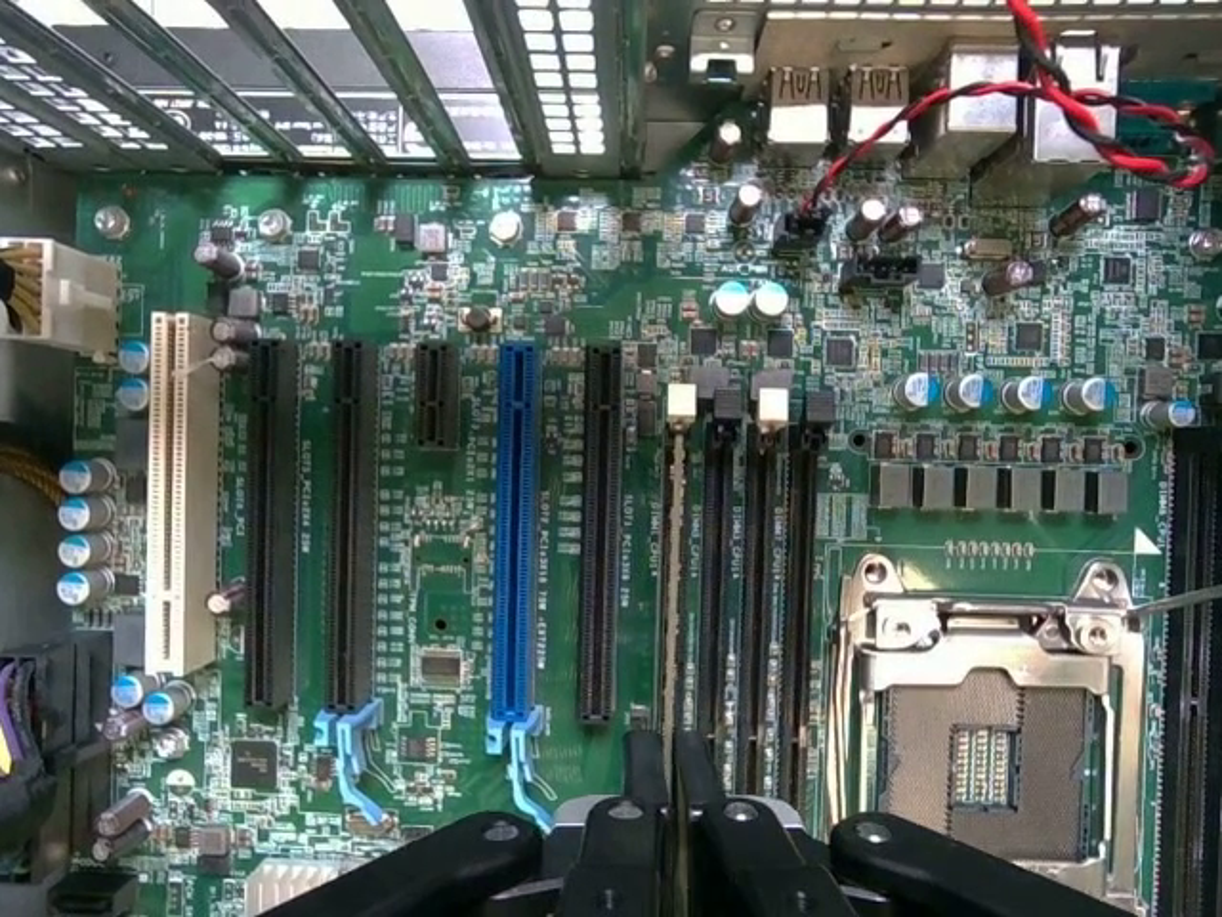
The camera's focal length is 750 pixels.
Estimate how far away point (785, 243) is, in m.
0.18
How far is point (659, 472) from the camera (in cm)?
18.6
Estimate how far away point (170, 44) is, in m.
0.13
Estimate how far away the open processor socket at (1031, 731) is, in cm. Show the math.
Physical size: about 7.7 cm
Edge pixels: (833, 726), (1140, 735)
Apparent size = sqrt((1140 - 833)^2 + (735 - 726)^2) = 307 px
Depth = focal length * physical size / apparent size = 750 * 7.7 / 307 = 18.8 cm
